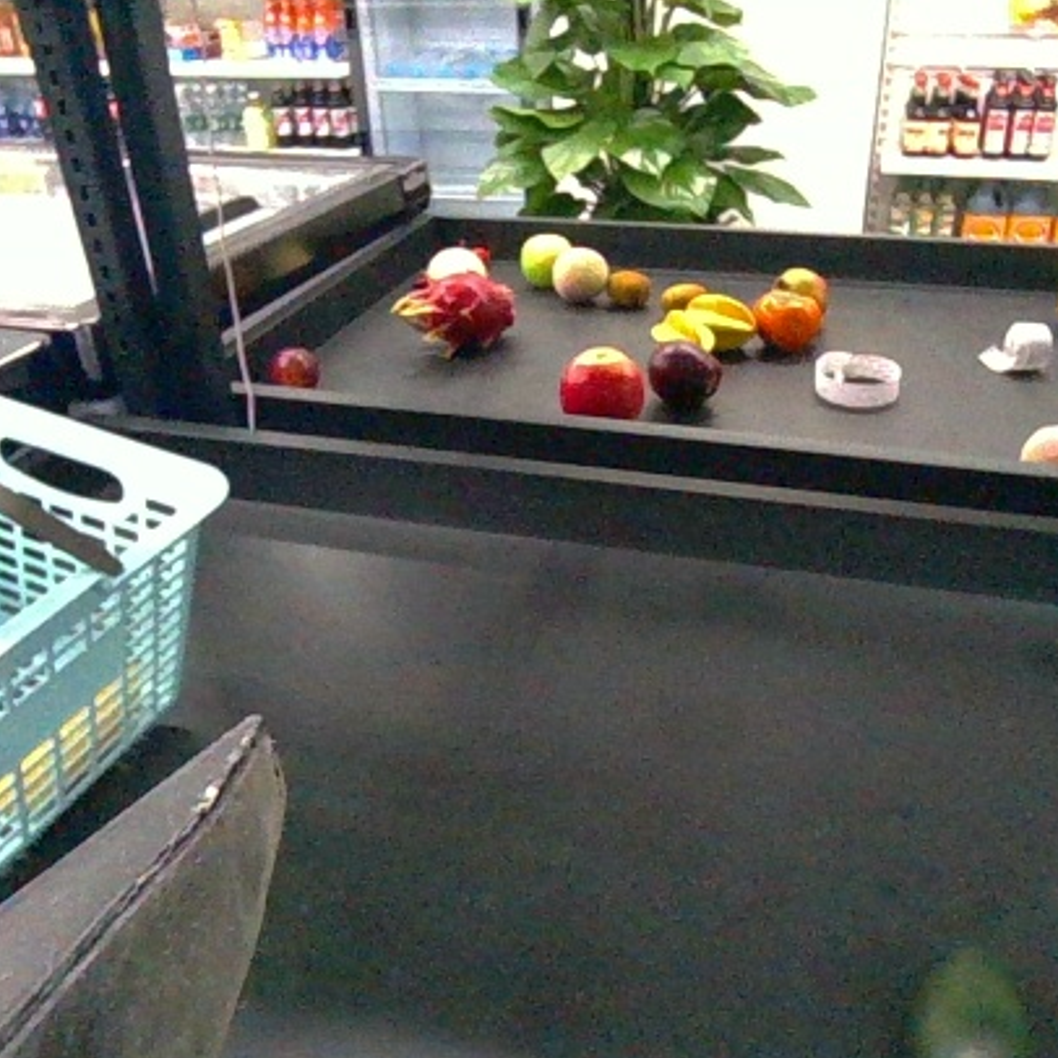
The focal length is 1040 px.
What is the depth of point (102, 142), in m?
0.93
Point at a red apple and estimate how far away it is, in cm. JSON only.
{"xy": [600, 381], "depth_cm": 113.0}
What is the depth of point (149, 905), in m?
0.07
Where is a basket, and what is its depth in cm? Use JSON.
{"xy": [61, 655], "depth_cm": 56.7}
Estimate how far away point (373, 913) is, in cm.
61.2
